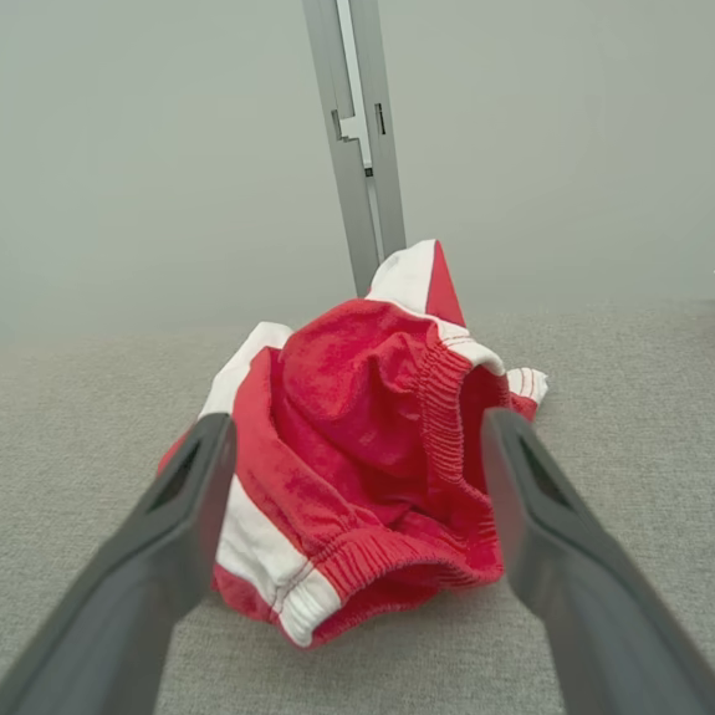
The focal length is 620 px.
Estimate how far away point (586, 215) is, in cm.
73.6
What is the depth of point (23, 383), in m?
0.516
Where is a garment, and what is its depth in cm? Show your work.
Location: (356, 397)
Edges: (301, 329), (437, 589)
Size in the image = sqrt((437 - 301)^2 + (589 - 329)^2) = 293 px
Actual size ≈ 11.6 cm
Distance from the camera = focal length * actual size / size in the image = 620 * 11.6 / 293 = 24.5 cm
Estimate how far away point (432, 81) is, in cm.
70.4
